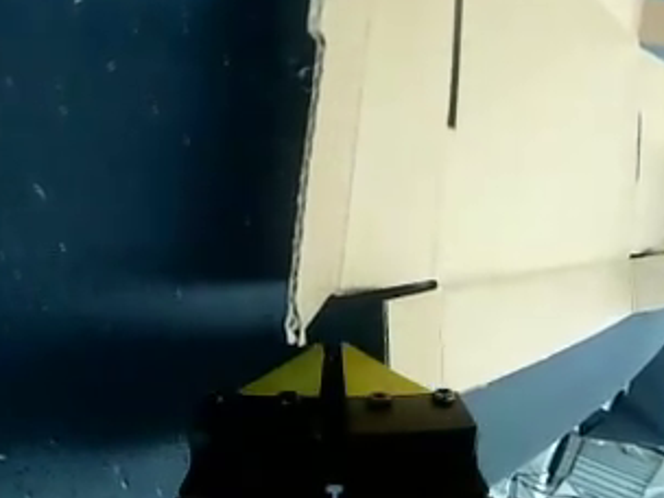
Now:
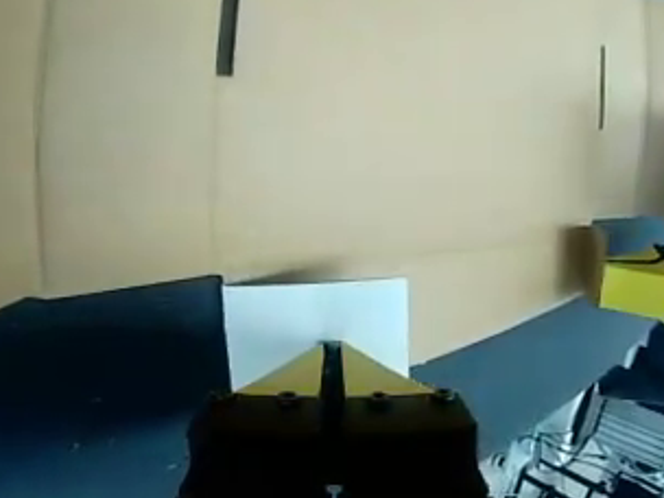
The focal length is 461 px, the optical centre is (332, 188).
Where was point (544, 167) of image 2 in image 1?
[600, 208]
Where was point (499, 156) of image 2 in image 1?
[577, 197]
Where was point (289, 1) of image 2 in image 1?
[480, 66]
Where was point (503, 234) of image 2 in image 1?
[574, 258]
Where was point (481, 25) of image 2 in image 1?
[574, 95]
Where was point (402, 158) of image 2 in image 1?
[529, 193]
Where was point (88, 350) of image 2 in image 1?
[329, 332]
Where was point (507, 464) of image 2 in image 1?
out of view
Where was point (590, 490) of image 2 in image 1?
out of view
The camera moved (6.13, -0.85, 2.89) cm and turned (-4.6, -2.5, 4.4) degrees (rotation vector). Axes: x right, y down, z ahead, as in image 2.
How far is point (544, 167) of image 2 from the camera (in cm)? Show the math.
In image 1: (600, 208)
Lens distortion: too large to triangulate
Estimated depth ~ 17.6 cm
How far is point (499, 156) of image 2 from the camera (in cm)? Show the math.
In image 1: (577, 197)
Lens distortion: too large to triangulate
Estimated depth ~ 15.7 cm
